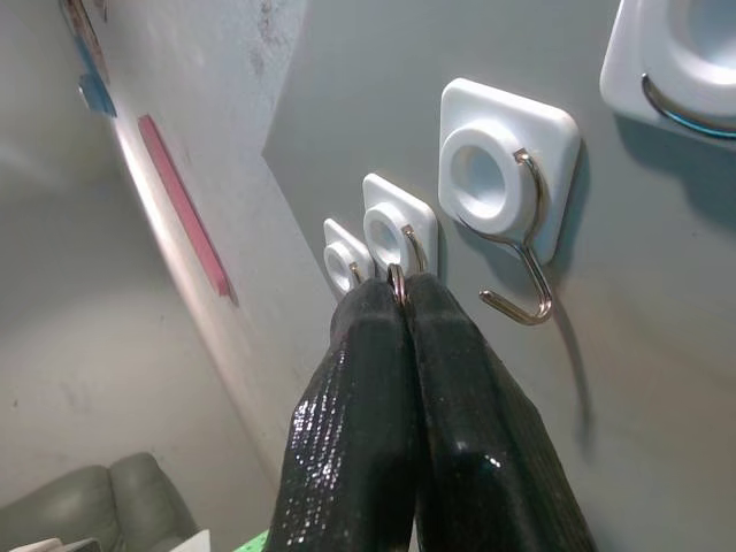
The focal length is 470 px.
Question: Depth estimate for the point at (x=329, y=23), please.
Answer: Approximately 160 mm

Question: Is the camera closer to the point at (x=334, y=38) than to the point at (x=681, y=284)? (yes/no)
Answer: No

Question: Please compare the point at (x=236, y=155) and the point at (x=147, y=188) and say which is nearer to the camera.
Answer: The point at (x=236, y=155)

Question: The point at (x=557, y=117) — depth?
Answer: Approximately 96 mm

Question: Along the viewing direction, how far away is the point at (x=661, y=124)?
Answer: Approximately 77 mm

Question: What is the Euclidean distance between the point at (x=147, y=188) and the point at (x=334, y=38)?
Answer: Approximately 836 mm

